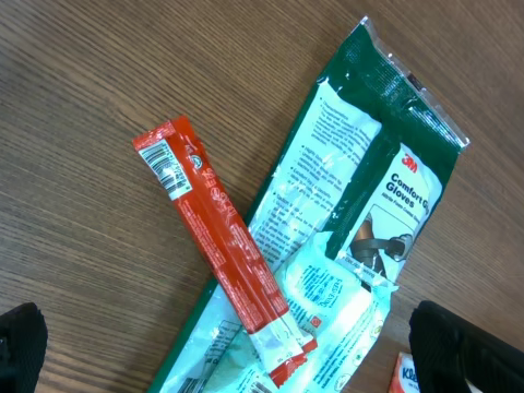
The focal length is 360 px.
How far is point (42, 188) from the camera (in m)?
0.177
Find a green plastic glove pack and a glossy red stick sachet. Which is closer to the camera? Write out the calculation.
Green plastic glove pack: pixel (360, 207), depth ≈ 23.3 cm
Glossy red stick sachet: pixel (218, 246), depth ≈ 19.1 cm
Compare the depths: 19.1 < 23.3
Answer: glossy red stick sachet
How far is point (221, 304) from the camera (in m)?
0.209
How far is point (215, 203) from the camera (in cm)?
19.2
